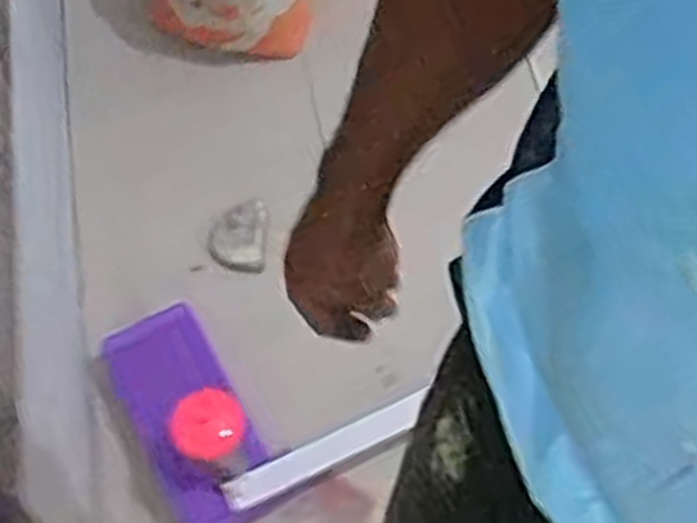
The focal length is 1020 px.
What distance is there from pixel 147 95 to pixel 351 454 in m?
0.794

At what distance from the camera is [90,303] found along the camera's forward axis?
1.552m

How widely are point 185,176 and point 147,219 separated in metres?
0.107

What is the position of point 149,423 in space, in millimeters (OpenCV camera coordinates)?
(-250, 199, 1286)

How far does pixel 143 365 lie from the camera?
131.6 cm

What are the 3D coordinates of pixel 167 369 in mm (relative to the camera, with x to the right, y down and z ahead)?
(-234, 137, 1316)

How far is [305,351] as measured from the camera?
1.346m

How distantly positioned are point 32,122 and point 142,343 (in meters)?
0.537

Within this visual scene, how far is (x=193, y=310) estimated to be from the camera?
4.487 ft

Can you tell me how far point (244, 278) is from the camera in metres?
1.402

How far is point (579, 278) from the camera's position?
0.352 m

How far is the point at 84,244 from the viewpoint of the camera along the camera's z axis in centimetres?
160.0

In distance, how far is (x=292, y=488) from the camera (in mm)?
1241

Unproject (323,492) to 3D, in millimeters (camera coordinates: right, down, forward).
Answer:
(-34, 275, 1277)

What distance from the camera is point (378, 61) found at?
58.1 centimetres
